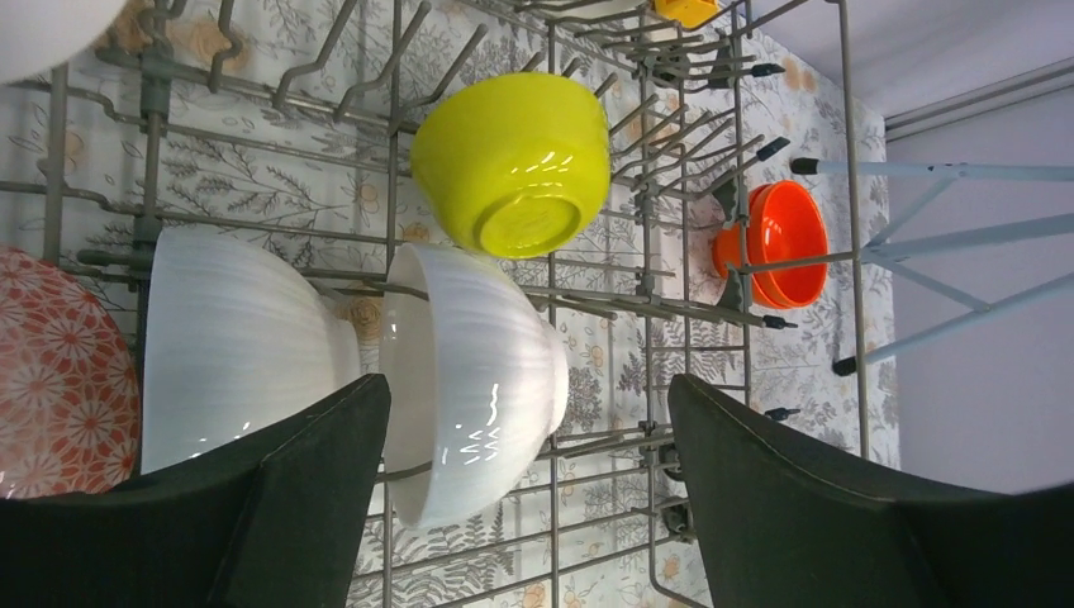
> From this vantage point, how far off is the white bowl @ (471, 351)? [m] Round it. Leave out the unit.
0.18
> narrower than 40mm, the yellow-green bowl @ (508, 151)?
Nope
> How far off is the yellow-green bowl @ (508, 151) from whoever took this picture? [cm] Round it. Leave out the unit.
25
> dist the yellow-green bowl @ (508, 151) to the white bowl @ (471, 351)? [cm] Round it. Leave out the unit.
11
